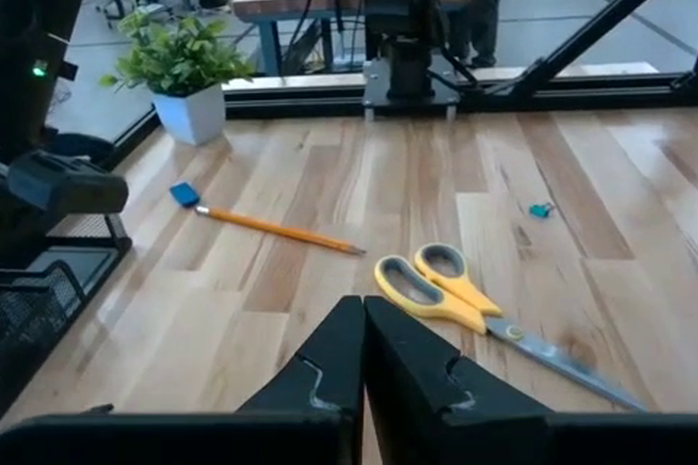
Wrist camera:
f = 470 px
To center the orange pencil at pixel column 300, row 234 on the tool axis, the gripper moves 0.035 m to the left and 0.086 m down.
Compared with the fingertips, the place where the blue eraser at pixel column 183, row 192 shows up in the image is higher.
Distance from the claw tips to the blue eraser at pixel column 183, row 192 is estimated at 0.430 m.
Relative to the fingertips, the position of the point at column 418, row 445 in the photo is lower.
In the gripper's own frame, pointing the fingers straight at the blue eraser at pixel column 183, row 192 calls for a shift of 0.164 m to the left and 0.071 m down.
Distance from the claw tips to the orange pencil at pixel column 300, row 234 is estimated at 0.316 m.
